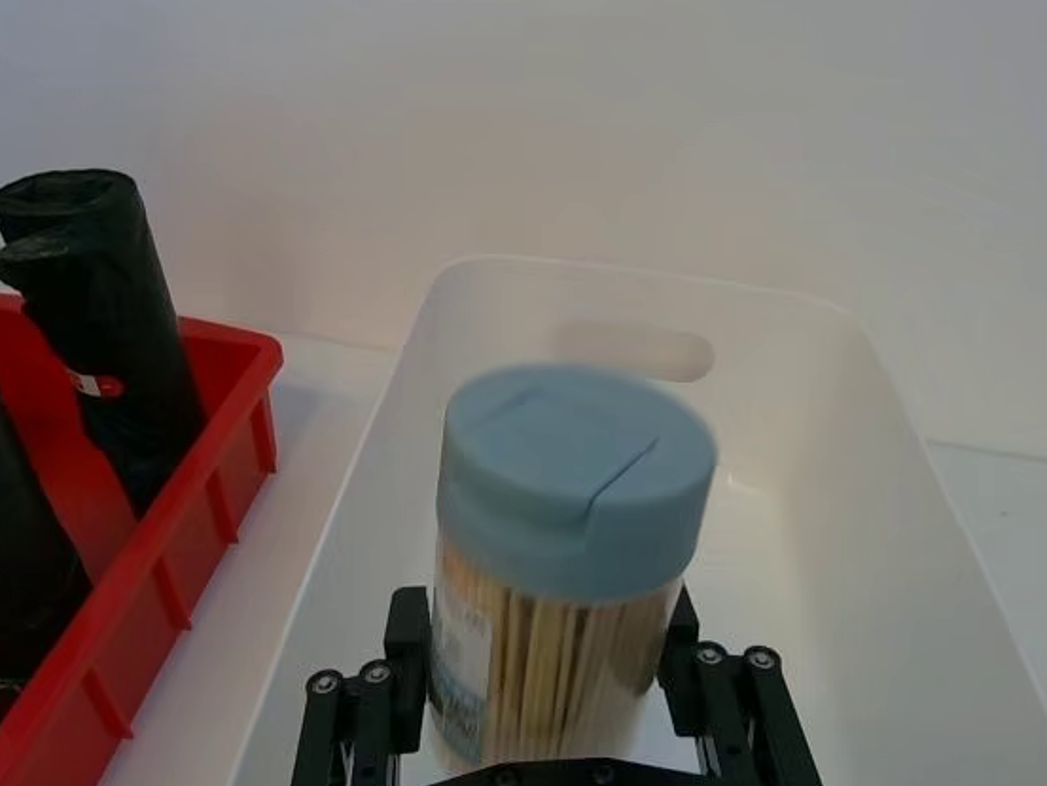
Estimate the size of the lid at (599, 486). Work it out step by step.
Real span: about 4.1 cm
Endpoints: (442, 464), (705, 502)
Span in pixels = sqrt((705 - 442)^2 + (502 - 464)^2) = 266 px
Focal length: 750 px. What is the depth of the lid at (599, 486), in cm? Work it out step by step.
Depth = focal length * real span / span in pixels = 750 * 4.1 / 266 = 11.6 cm
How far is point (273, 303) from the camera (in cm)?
47.0
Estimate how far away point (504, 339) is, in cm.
36.4
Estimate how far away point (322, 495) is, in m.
0.38
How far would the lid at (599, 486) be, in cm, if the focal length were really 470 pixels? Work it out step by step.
Depth = focal length * real span / span in pixels = 470 * 4.1 / 266 = 7.2 cm
